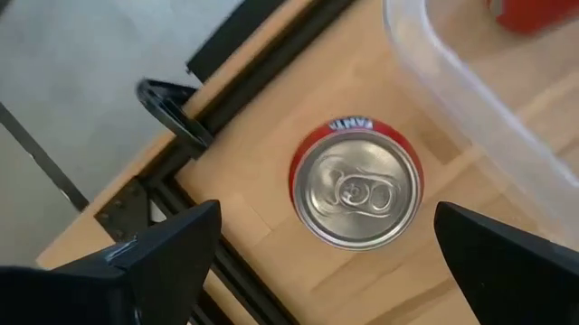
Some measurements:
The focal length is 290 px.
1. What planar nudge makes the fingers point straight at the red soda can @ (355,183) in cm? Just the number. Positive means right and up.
1.8, 0.3
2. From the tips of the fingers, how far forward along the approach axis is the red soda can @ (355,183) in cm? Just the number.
2.3
